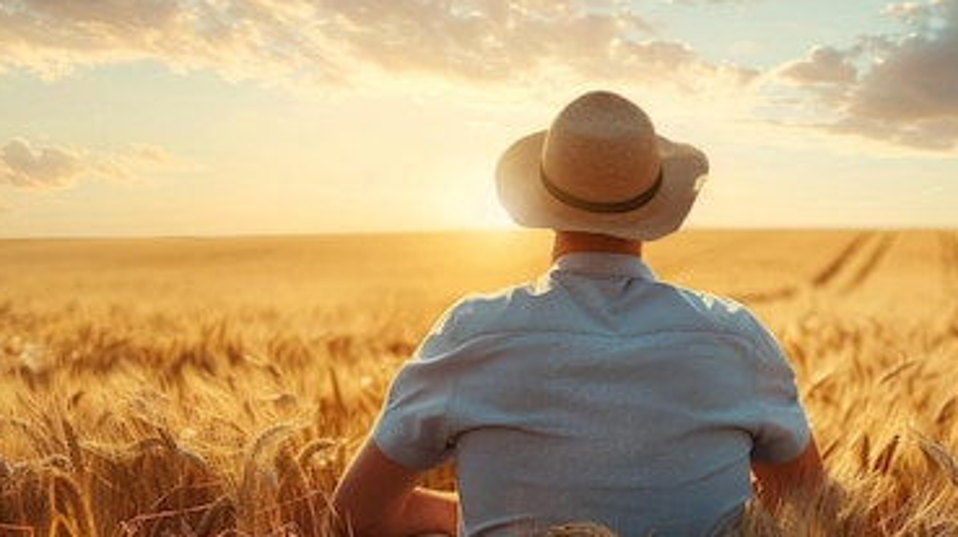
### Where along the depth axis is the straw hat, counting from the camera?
1.84 meters

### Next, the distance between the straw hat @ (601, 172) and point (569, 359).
0.28 meters

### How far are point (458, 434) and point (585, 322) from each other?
0.24 meters

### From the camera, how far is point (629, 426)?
1.77 meters

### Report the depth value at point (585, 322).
1.78 meters

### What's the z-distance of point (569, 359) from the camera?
1.75 meters

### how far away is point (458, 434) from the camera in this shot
1.81 meters

